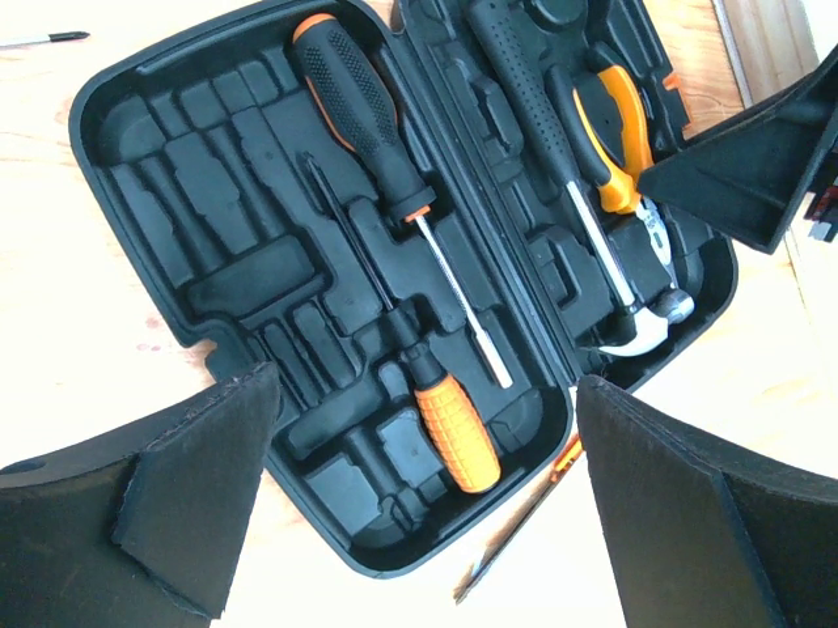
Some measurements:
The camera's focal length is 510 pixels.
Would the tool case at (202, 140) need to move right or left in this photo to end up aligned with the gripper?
right
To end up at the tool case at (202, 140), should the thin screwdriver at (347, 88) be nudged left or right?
left
